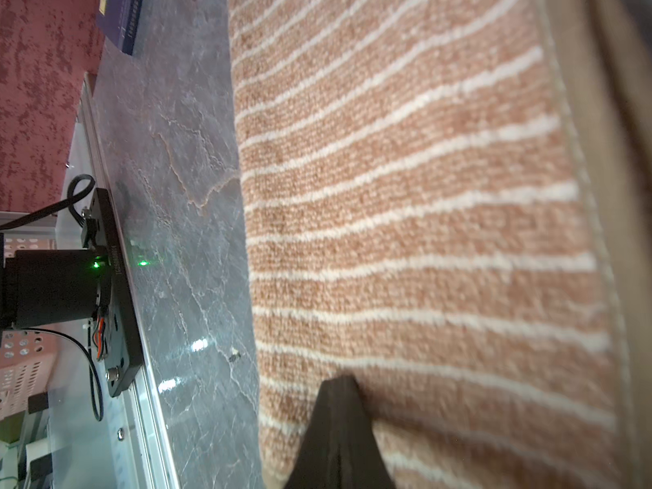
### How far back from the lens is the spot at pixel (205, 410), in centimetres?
around 17.0 cm

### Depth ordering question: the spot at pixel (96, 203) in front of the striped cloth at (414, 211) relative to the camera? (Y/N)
N

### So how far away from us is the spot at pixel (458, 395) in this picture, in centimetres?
around 7.3 cm

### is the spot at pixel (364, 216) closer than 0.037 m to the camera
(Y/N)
N

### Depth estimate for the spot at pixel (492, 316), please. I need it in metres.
around 0.067 m

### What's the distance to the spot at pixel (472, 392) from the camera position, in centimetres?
around 7.1 cm

